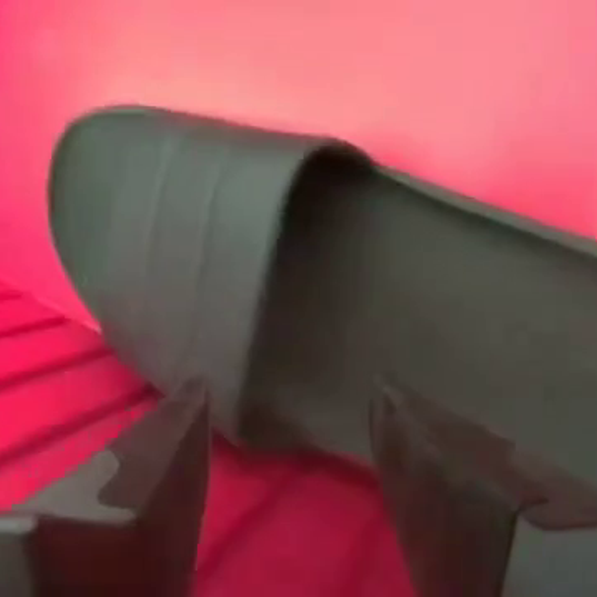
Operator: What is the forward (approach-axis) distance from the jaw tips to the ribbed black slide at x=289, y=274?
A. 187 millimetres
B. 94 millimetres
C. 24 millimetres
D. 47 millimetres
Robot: B
